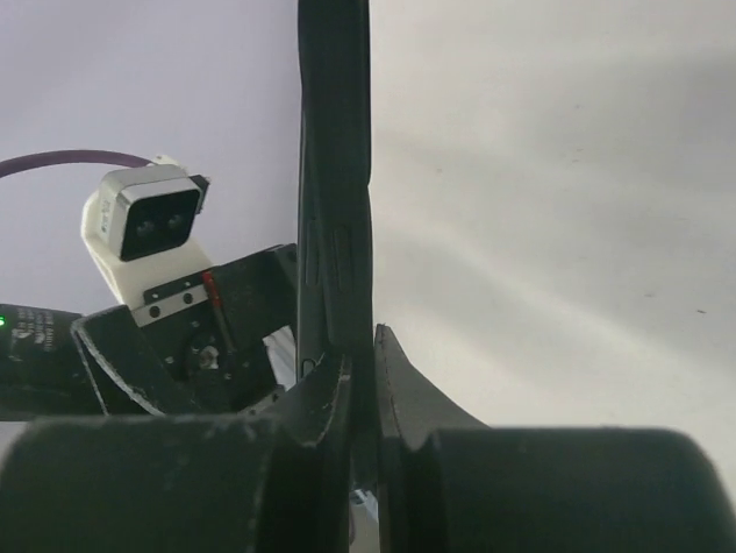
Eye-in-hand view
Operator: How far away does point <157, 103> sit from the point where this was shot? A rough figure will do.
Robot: 0.63 m
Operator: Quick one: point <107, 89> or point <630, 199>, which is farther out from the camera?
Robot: Point <107, 89>
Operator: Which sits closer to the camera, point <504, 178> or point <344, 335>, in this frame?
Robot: Point <344, 335>
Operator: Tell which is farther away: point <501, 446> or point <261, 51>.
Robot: Point <261, 51>
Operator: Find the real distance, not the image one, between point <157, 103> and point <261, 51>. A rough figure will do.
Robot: 0.17 m
